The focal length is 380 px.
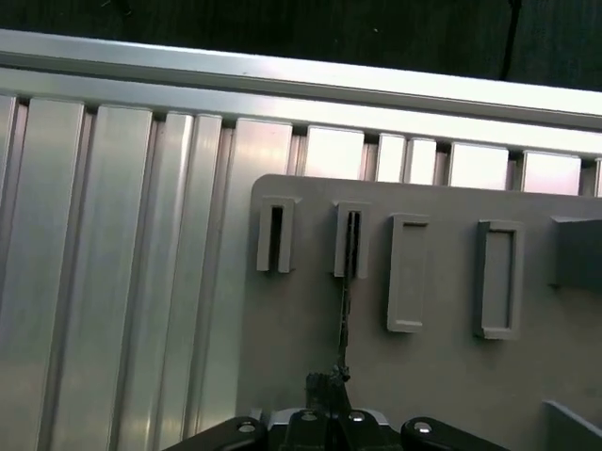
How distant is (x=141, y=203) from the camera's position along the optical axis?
0.205 metres

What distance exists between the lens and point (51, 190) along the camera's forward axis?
0.672ft

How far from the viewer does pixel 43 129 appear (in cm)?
20.6

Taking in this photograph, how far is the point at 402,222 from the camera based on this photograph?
184 mm

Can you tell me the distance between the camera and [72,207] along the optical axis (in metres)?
0.204

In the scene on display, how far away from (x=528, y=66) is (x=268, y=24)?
2.427 ft

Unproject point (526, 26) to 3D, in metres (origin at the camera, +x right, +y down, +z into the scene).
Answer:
(0.638, -0.563, 1.055)

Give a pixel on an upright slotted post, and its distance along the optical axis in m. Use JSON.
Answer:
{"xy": [349, 240], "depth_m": 0.174}

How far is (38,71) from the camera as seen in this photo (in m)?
0.208

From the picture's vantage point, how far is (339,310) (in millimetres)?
195

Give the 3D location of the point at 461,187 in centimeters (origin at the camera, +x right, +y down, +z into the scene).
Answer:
(8.4, -2.0, 19.6)

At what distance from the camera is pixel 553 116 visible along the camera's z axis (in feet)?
0.666

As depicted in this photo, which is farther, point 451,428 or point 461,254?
point 461,254

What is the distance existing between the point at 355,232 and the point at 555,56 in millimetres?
1214

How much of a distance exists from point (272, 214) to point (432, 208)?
0.085m

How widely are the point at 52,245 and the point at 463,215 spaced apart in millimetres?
224

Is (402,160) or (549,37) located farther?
(549,37)

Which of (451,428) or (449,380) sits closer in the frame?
(451,428)

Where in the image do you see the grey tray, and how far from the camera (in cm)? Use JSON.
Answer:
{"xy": [442, 377], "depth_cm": 19.3}
